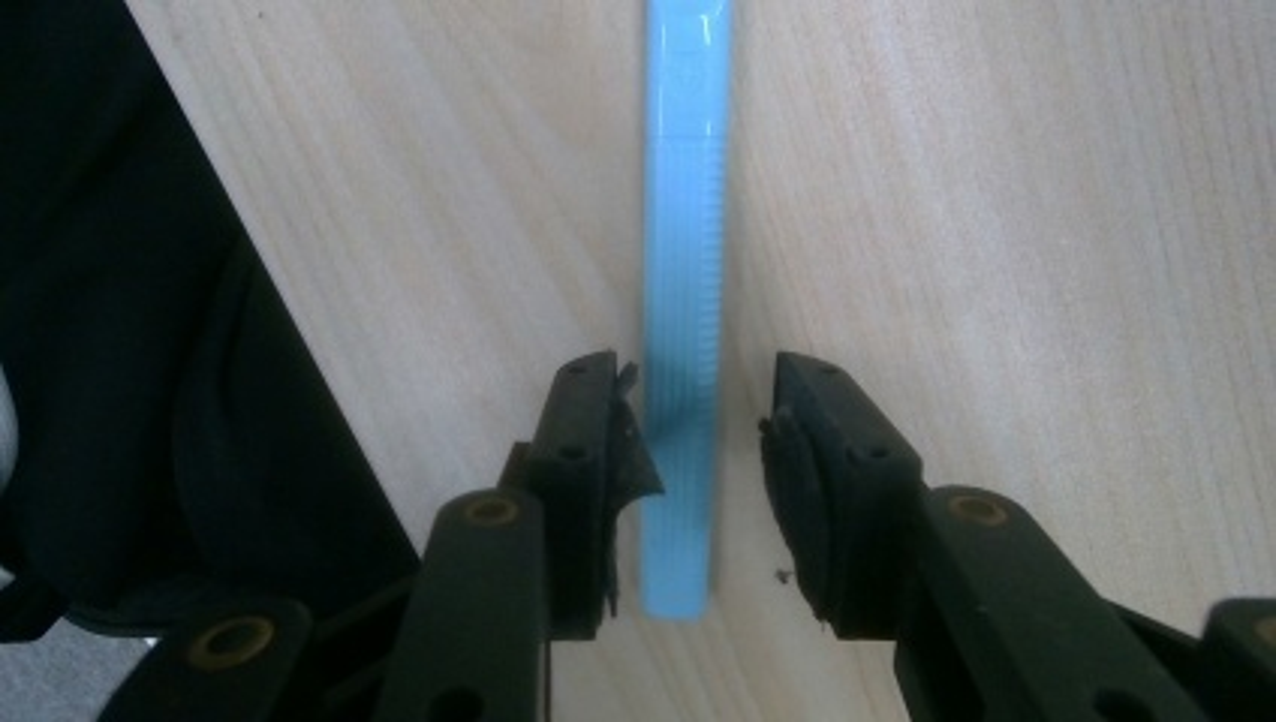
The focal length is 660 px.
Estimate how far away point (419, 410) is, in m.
0.129
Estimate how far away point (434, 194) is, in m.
0.116
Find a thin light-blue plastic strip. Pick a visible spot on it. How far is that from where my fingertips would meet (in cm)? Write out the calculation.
Where the fingertips would meet: at (688, 398), depth ≈ 11.2 cm
Thin light-blue plastic strip: at (678, 395), depth ≈ 11.7 cm
Ahead = object depth − fingertip depth = 11.7 − 11.2 = 0.5 cm
Right of the fingertips ≈ -0.1 cm
Down from the fingertips ≈ 0.0 cm
Straight-line distance = √(ahead² + right² + down²) = √(0.5² + (-0.1)² + 0.0²) = 0.5 cm
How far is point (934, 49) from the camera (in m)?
0.102
